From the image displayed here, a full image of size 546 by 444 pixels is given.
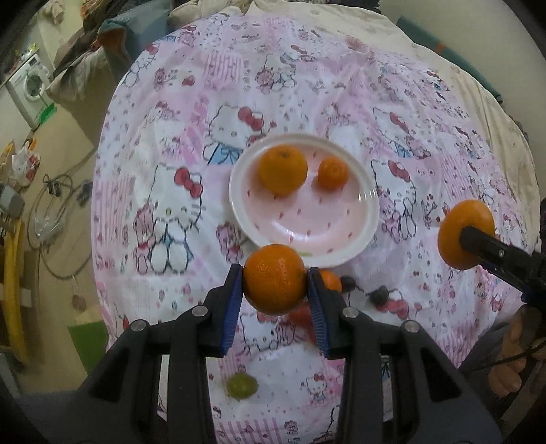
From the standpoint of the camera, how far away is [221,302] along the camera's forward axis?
0.278 feet

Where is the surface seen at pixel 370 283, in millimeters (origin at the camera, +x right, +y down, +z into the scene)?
(123, 82, 240)

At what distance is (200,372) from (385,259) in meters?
0.265

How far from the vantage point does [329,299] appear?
0.088 m

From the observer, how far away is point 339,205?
0.286 m

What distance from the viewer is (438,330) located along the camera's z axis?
0.197 m

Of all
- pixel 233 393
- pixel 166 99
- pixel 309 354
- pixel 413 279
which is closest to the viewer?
pixel 233 393

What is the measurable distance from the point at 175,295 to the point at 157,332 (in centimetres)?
14.3

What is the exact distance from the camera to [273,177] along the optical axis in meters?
0.250

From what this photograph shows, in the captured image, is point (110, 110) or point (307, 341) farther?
point (110, 110)

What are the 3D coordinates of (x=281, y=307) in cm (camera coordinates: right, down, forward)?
(0.4, 4.8, 10.6)

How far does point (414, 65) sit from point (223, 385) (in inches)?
43.72

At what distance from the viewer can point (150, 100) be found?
0.287m

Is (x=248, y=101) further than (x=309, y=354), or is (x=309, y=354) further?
(x=248, y=101)

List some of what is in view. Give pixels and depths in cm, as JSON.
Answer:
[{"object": "white-rimmed pink round plate", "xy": [341, 253], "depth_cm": 23.9}, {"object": "white pink-spotted plate", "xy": [370, 219], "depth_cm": 26.2}, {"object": "small round orange mandarin", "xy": [275, 278], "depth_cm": 10.5}, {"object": "cloth", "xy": [164, 171], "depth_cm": 23.5}]

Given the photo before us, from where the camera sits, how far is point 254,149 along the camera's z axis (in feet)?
0.900

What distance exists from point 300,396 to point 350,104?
0.491 m

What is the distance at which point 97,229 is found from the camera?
0.770ft
